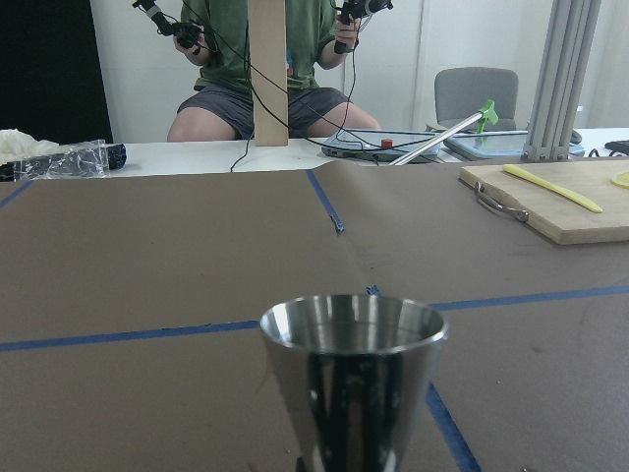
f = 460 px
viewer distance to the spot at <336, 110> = 155.1 cm
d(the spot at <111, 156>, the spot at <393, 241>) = 81.1 cm
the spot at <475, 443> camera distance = 24.2 cm
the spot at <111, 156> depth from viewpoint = 104.2 cm
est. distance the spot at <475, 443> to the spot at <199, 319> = 20.7 cm
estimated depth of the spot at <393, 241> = 47.3 cm
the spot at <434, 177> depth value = 67.7 cm
